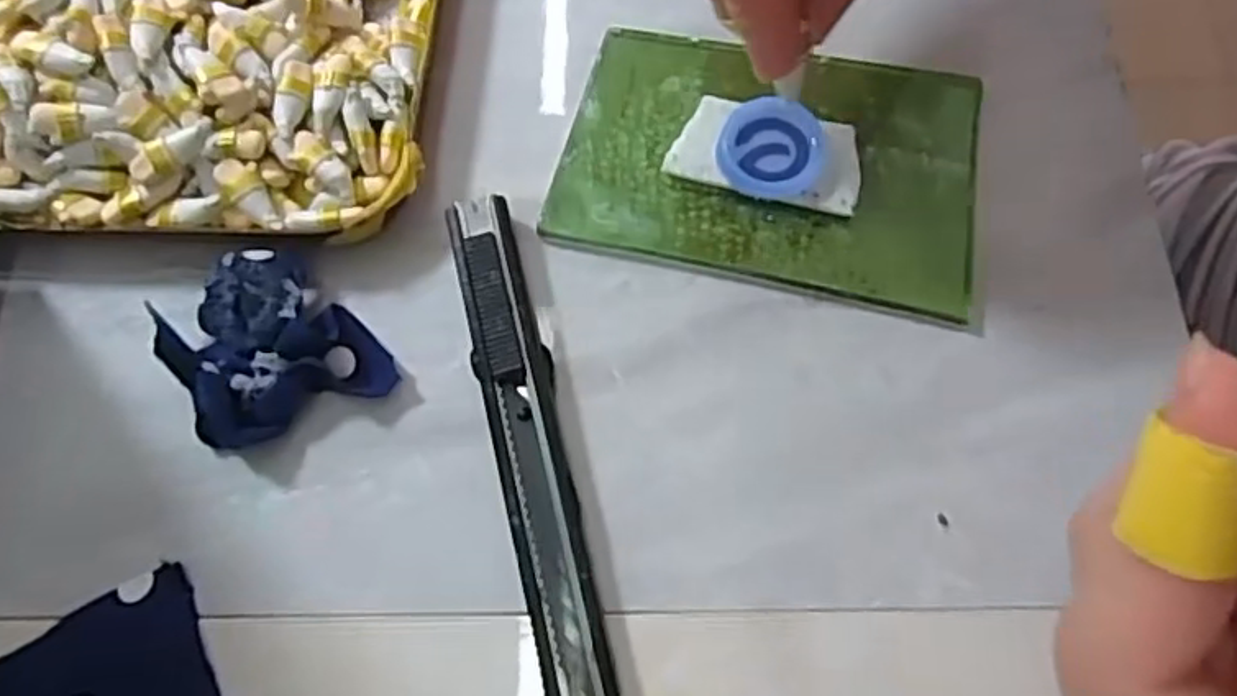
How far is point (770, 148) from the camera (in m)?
0.229
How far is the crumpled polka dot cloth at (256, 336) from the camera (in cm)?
21.2
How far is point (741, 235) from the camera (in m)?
0.231
